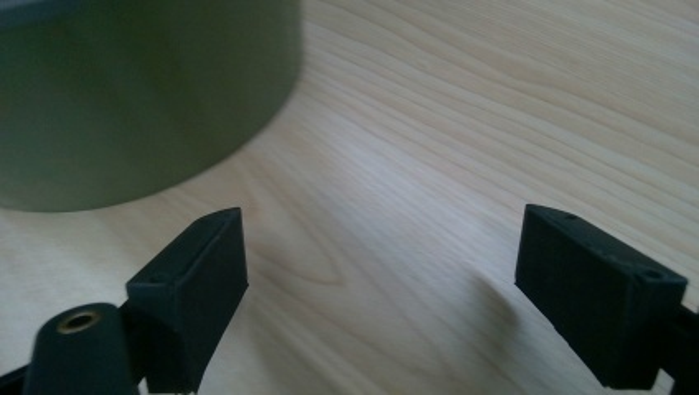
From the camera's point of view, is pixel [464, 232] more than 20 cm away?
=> no
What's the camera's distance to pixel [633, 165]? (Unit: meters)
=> 0.134
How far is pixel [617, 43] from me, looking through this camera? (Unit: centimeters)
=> 17.3
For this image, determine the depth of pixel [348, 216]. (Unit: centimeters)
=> 12.3
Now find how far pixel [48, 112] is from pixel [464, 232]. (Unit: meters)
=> 0.122
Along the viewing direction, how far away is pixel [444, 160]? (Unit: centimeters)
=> 13.6
